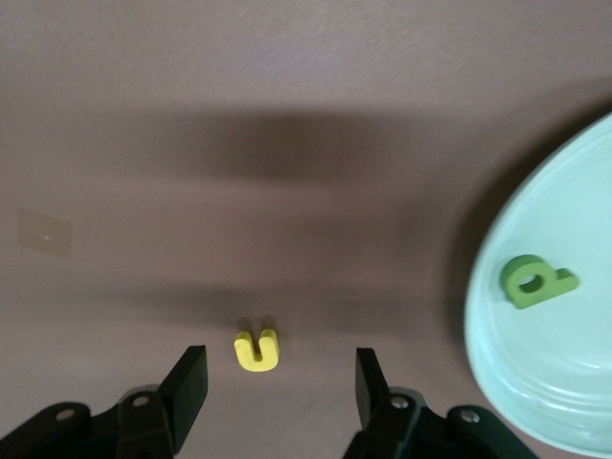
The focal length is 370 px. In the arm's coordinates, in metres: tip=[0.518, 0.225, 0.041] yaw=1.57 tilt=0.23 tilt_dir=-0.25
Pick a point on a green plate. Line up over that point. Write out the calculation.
Green plate: pixel (564, 382)
Where the gripper would land: (292, 310)
Gap right in the image ≈ 0.153 m
Gap up in the image ≈ -0.040 m
Image right, in the arm's axes = (cos(yaw), sin(yaw)) = (cos(1.57), sin(1.57)) = (0.001, 1.000)
Image up, in the arm's axes = (-sin(yaw), cos(yaw)) = (-1.000, 0.001)
Move = gap right × image right + gap up × image up = 0.153 × (0.001, 1.000) + (-0.040) × (-1.000, 0.001) = (0.040, 0.153) m
Goal = tip + move = (0.518, 0.225) + (0.040, 0.153) = (0.558, 0.378) m
Length of the move = √(0.040² + 0.153²) = 0.158 m
Lined up before the move (within 0.02 m)? 0.158 ≥ 0.02, so no
